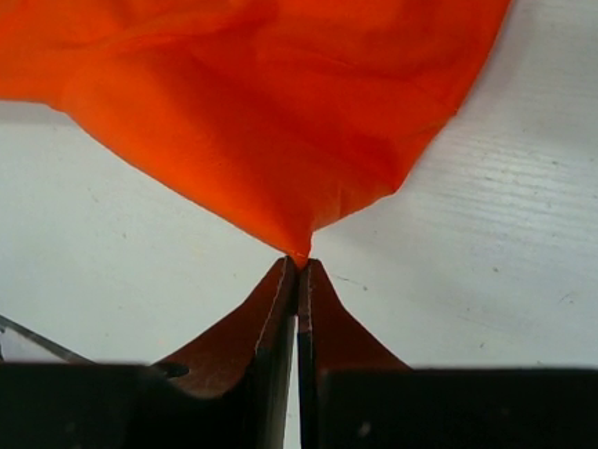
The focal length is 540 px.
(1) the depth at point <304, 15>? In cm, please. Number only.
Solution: 25.6
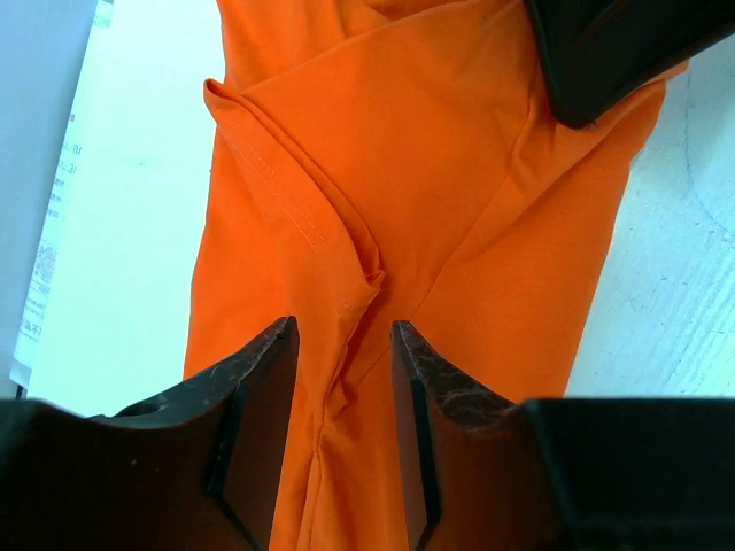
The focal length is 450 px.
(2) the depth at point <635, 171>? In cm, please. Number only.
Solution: 17.7
